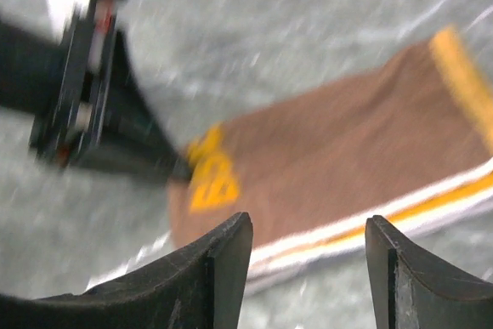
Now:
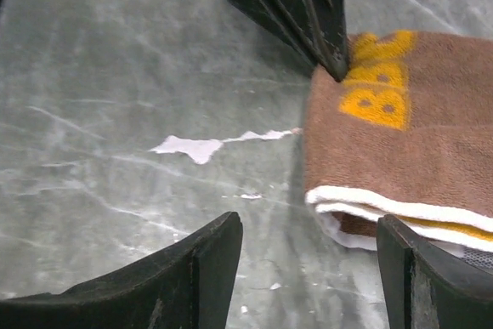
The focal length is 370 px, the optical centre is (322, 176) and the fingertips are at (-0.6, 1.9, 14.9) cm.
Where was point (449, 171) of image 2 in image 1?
[270, 215]
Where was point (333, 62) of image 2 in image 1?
[177, 171]
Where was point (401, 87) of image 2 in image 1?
[228, 167]
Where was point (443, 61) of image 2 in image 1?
[248, 133]
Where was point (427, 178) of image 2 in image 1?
[258, 228]
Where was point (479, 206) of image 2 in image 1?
[300, 229]
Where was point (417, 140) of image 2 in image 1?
[247, 203]
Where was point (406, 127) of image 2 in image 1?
[239, 197]
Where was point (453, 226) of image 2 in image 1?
[286, 253]
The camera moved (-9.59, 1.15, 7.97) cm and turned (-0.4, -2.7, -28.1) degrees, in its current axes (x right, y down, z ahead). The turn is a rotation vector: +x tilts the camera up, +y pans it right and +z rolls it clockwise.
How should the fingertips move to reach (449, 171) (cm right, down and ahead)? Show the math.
Same point in image 1: (270, 215)
Lens distortion: small
Corrected for the turn = (270, 215) rotated by (0.4, 2.7, 28.1) degrees = (276, 188)
Disparity in x = 276 - 449 = -173 px
Pixels from centre = 276 - 322 = -46 px
Depth = (focal length * move right - pixels from centre * move ahead) / disparity = (370 * (-9.59) - (-46) * 7.97) / (-173) = (-3548.3 - (-366.62)) / (-173) = -3181.68 / (-173) = 18.4 cm
Right of the camera = (x - centre x) * depth / focal length = (449 - 322) * 18.4 / 370 = 6.3 cm
Down from the camera = (y - centre y) * depth / focal length = (171 - 176) * 18.4 / 370 = -0.2 cm
From the fingertips = (right, down, depth) - fingertips = (6.3, -0.2, 18.4) - (-0.6, 1.9, 14.9) = (6.9, -2.1, 3.5) cm
Between the fingers? no
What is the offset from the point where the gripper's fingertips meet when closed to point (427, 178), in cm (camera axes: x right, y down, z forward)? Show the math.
Same point in image 1: (258, 228)
Lens distortion: small
Corrected for the turn = (258, 228) rotated by (0.4, 2.7, 28.1) degrees = (259, 193)
Disparity in x = 259 - 427 = -168 px
Pixels from centre = 259 - 322 = -63 px
Depth = (focal length * move right - pixels from centre * move ahead) / disparity = (370 * (-9.59) - (-63) * 7.97) / (-168) = (-3548.3 - (-502.11)) / (-168) = -3046.19 / (-168) = 18.1 cm
Right of the camera = (x - centre x) * depth / focal length = (427 - 322) * 18.1 / 370 = 5.1 cm
Down from the camera = (y - centre y) * depth / focal length = (178 - 176) * 18.1 / 370 = 0.1 cm
From the fingertips = (right, down, depth) - fingertips = (5.1, 0.1, 18.1) - (-0.6, 1.9, 14.9) = (5.7, -1.8, 3.2) cm
Between the fingers? no
